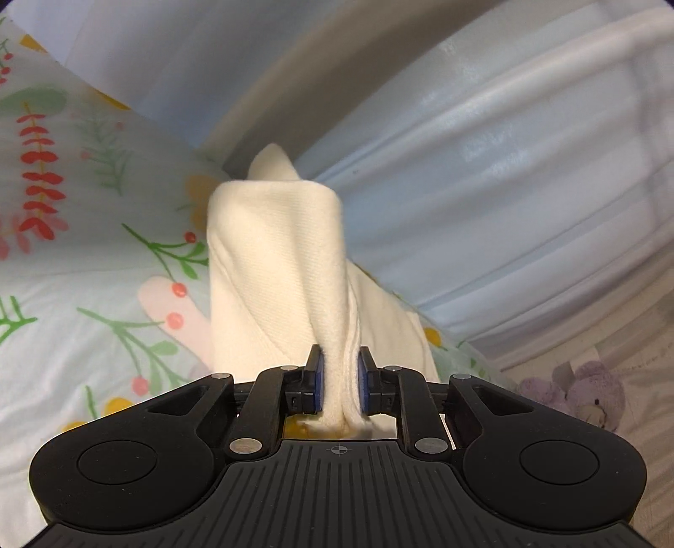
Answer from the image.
What distance separates point (108, 264) from the camera? Measure in m. Round it. Number only. Answer: 0.17
Is point (562, 234) less than 0.6 m away from where the picture was taken? Answer yes or no. Answer: yes
Which is the more faraway one, point (412, 159) or point (394, 107)? Answer: point (412, 159)
What's the z-distance of point (327, 112) from the camera? Measure in m. Round it. Number only. Answer: 0.30
dist point (327, 112) to point (394, 107)? Measure in m. Round it. Number only. Answer: 0.07
Estimate the distance that separates point (412, 159) and point (562, 234). Measure in m. Round it. Number only. Answer: 0.31
